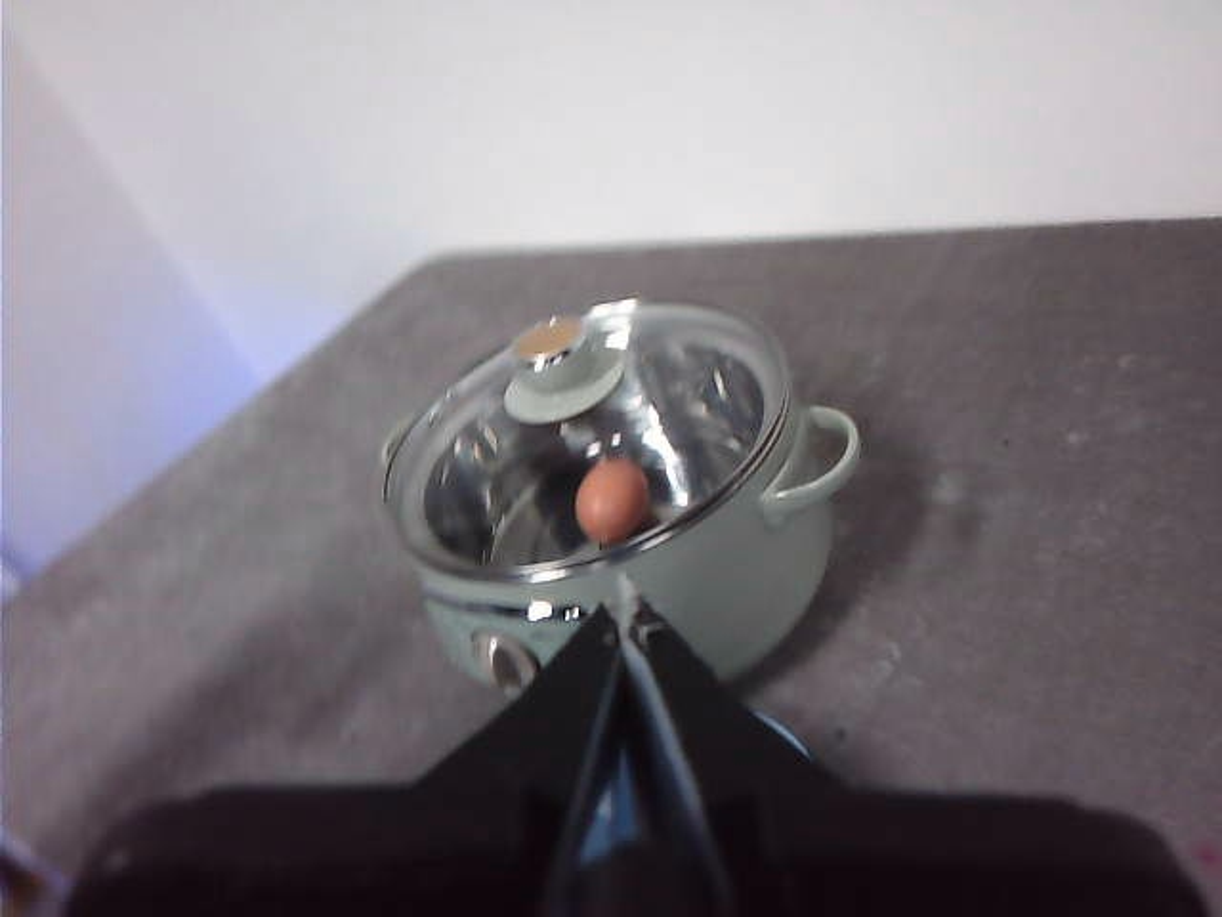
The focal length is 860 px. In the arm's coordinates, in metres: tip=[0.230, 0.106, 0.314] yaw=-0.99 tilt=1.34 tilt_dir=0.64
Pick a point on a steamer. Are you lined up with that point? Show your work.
Steamer: pixel (726, 554)
Where the gripper would land if lowered vertically: below the picture
Gap right in the picture ≈ 0.003 m
Gap up in the picture ≈ 0.220 m
Picture right, in the arm's axes = (cos(yaw), sin(yaw)) = (cos(-0.99), sin(-0.99)) = (0.549, -0.836)
Picture up, in the arm's axes = (-sin(yaw), cos(yaw)) = (0.836, 0.549)
Move = gap right · picture right + gap up · picture up = 0.003 · (0.549, -0.836) + 0.220 · (0.836, 0.549) = (0.186, 0.118) m
Goal = tip + move = (0.230, 0.106) + (0.186, 0.118) = (0.416, 0.224) m
Distance to move = √(0.186² + 0.118²) = 0.220 m
Lined up (within 0.02 m)? 0.220 ≥ 0.02, so no
